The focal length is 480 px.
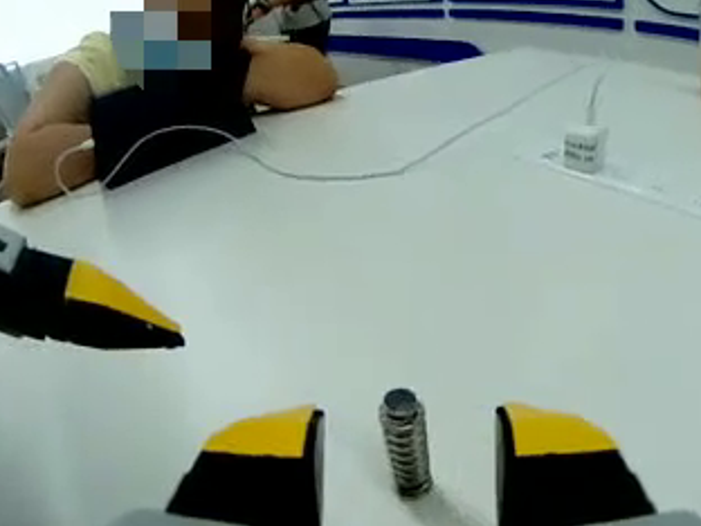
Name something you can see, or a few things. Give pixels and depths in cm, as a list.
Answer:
- table (293, 250): 35.7 cm

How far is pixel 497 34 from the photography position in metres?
2.414

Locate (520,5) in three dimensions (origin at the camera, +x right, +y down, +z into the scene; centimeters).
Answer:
(90.8, -139.2, 217.8)

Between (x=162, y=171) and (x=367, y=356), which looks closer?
(x=367, y=356)

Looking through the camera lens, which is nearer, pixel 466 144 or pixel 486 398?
pixel 486 398

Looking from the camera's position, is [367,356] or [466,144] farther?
[466,144]

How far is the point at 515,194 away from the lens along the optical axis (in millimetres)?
385

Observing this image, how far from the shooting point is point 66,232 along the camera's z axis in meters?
0.443

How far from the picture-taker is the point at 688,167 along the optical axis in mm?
378

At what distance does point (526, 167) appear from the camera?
1.397 feet

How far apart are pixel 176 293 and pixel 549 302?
251mm

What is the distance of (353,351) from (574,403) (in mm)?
118

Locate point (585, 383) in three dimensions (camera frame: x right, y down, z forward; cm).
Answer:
(11.2, 6.3, 20.7)

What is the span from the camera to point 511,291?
278 mm

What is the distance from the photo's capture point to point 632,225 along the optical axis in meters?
0.313

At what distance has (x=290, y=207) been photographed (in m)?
0.421

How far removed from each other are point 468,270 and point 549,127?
31.5 centimetres

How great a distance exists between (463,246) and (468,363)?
116mm
